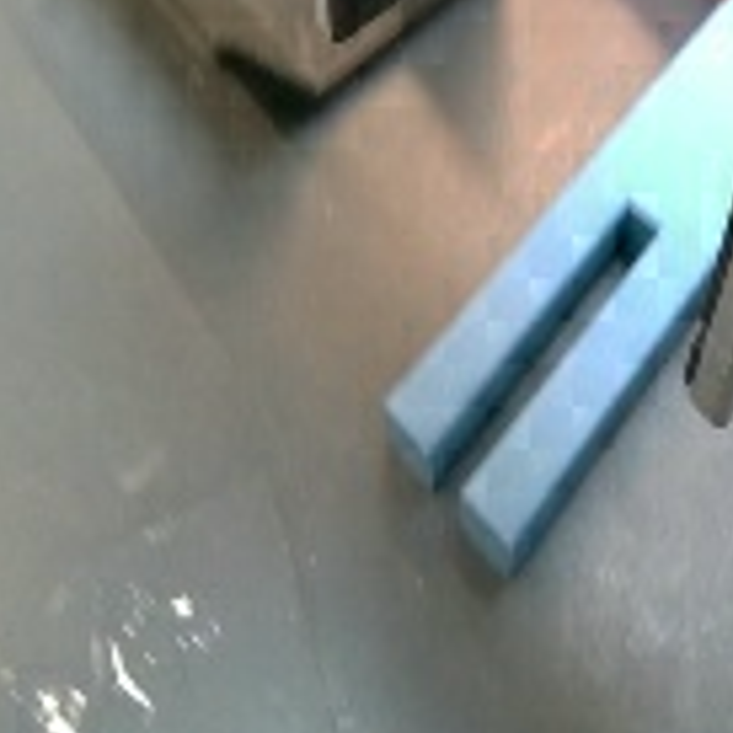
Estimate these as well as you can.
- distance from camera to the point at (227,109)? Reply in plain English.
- About 257 mm from the camera.
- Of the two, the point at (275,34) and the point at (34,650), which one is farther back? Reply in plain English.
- Looks like the point at (275,34).
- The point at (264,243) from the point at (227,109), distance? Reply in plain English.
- They're about 41 mm apart.
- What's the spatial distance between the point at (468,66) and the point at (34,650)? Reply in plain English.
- Estimated: 167 mm.
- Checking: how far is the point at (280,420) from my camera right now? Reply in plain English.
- It's 213 mm away.
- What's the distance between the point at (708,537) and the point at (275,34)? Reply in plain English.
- It comes to 166 mm.
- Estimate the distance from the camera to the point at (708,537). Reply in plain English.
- The point at (708,537) sits about 190 mm away.
